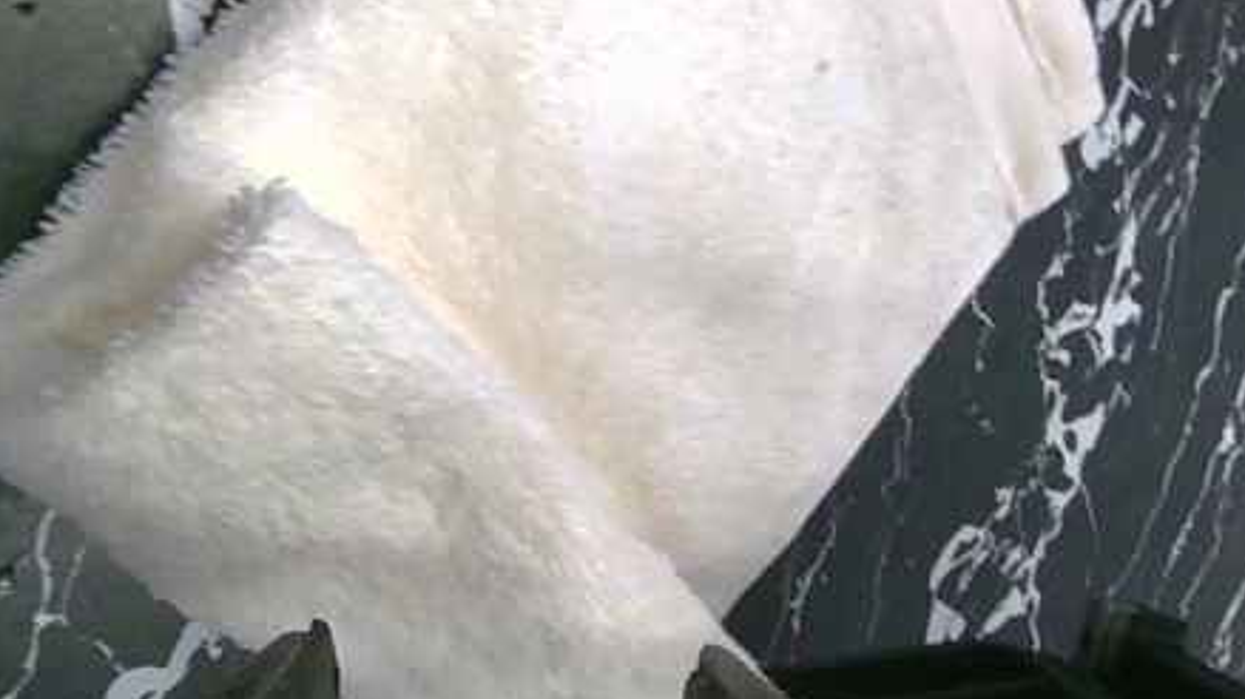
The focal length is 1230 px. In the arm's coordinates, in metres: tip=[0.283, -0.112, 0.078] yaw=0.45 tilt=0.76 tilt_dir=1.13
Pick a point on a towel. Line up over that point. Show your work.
Towel: at (652, 15)
Where the gripper would land: (443, 609)
Offset right in the picture ≈ 0.062 m
Offset up in the picture ≈ 0.069 m
Picture right, in the arm's axes = (cos(yaw), sin(yaw)) = (cos(0.45), sin(0.45)) = (0.900, 0.435)
Picture up, in the arm's axes = (-sin(yaw), cos(yaw)) = (-0.435, 0.900)
Move = offset right * picture right + offset up * picture up = 0.062 * (0.900, 0.435) + 0.069 * (-0.435, 0.900) = (0.026, 0.089) m
Goal = tip + move = (0.283, -0.112) + (0.026, 0.089) = (0.309, -0.023) m
Length of the move = sqrt(0.026^2 + 0.089^2) = 0.093 m
Lined up before the move (within 0.02 m)? 0.093 >= 0.02, so no
